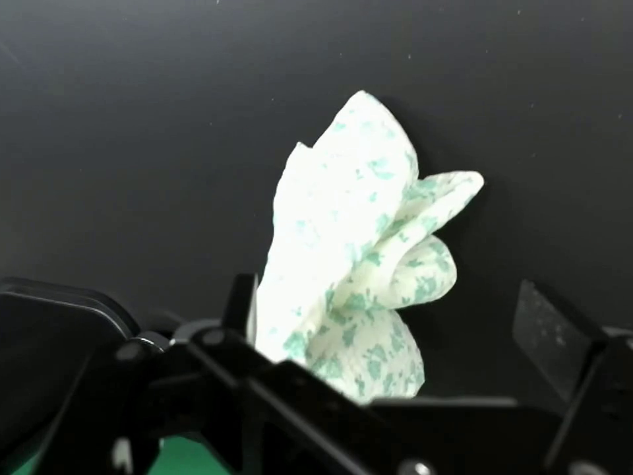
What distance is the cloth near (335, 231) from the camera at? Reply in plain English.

It's 10.8 inches away.

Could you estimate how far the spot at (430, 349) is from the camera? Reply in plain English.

Around 16.6 inches.

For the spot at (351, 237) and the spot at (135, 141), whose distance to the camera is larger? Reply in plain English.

The spot at (135, 141).

